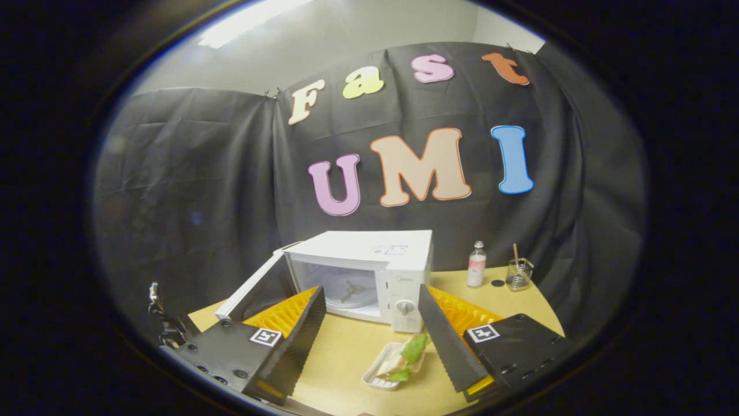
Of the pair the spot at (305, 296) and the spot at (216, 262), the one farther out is the spot at (216, 262).
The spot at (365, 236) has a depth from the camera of 60.3 cm.
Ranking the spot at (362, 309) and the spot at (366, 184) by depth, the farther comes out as the spot at (366, 184).
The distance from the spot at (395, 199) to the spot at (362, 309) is 47.7 cm.
